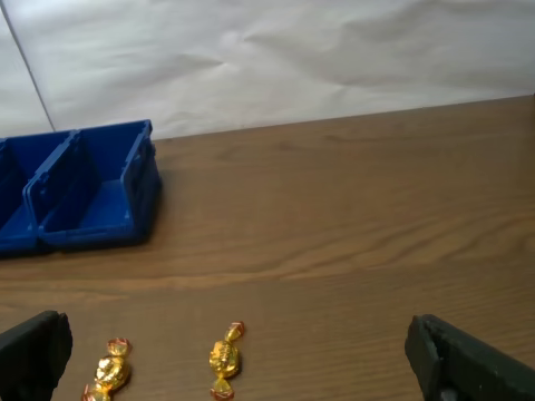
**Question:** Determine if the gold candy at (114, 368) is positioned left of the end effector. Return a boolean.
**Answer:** true

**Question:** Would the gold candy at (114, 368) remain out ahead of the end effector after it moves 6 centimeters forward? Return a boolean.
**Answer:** true

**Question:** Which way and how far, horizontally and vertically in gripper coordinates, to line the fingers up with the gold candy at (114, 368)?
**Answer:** 9.4 centimeters to the left and 15.3 centimeters down

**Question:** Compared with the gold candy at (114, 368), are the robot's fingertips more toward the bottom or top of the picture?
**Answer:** top

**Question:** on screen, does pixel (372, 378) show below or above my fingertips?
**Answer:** below

